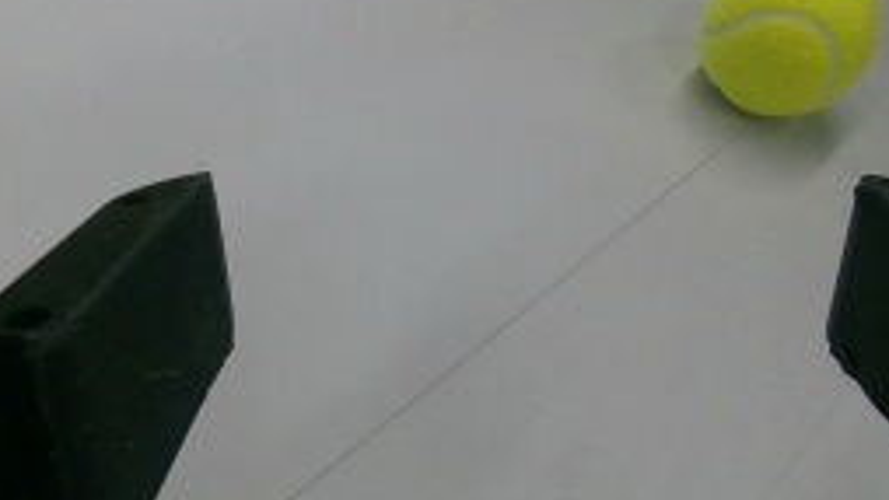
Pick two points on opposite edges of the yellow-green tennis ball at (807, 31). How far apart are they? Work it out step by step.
True span ≈ 6.4 cm
Opposite edges: (701, 31), (876, 31)
Apparent span = 876 − 701 = 175 px
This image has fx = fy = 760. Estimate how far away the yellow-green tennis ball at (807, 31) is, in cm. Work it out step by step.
Depth = focal length × true span / apparent span = 760 × 6.4 / 175 = 27.8 cm
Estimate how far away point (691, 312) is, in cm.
25.8
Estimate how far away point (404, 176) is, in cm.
27.5
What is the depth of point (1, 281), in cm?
22.7
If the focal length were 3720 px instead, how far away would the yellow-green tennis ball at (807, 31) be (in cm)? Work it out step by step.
Depth = focal length × true span / apparent span = 3720 × 6.4 / 175 = 136.0 cm
